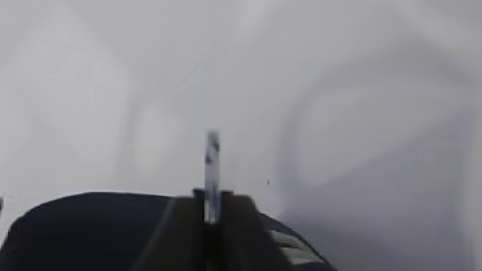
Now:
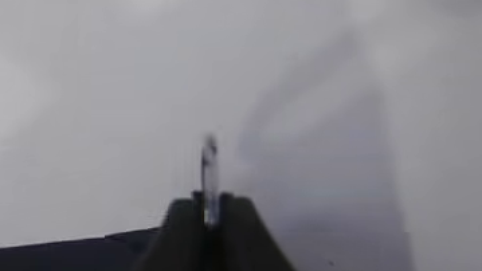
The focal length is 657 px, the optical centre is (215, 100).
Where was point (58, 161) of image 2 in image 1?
[148, 155]
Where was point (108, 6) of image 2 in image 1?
[205, 14]
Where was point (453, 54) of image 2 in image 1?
out of view
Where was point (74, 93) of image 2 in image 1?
[167, 93]
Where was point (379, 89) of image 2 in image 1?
[478, 112]
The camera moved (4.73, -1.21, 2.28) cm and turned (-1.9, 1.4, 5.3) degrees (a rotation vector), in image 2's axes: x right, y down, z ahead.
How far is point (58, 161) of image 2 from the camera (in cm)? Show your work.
Match in image 1: (148, 155)
Lens distortion: small
Without the rotation = (148, 155) rotated by (1.9, -1.4, -5.3) degrees = (136, 140)
Disparity in x = 136 - 58 = 78 px
Pixels from centre = 136 - 215 = -79 px
Depth = (focal length × move right - pixels from centre × move ahead) / disparity = (657 × 4.73 - (-79) × 2.28) / 78 = (3107.61 - (-180.12)) / 78 = 3287.73 / 78 = 42.2 cm
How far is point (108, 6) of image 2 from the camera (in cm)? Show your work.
Match in image 1: (205, 14)
Lens distortion: small
Without the rotation = (205, 14) rotated by (1.9, -1.4, -5.3) degrees = (180, -6)
Disparity in x = 180 - 108 = 72 px
Pixels from centre = 180 - 215 = -35 px
Depth = (focal length × move right - pixels from centre × move ahead) / disparity = (657 × 4.73 - (-35) × 2.28) / 72 = (3107.61 - (-79.8)) / 72 = 3187.41 / 72 = 44.3 cm
